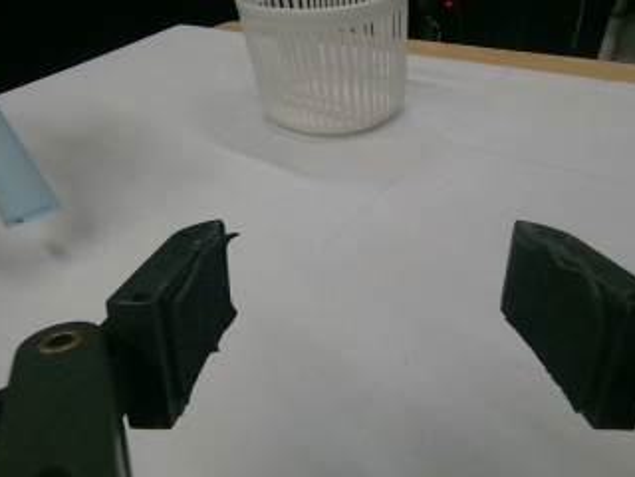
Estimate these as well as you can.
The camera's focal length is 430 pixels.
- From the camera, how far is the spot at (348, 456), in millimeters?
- ~157 millimeters
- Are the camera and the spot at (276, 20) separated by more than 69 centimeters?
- no
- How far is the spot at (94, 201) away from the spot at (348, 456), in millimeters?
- ~253 millimeters
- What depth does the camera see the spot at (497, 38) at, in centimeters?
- ~156 centimeters
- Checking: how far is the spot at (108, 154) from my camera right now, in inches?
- ~14 inches
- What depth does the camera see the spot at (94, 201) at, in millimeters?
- ~311 millimeters
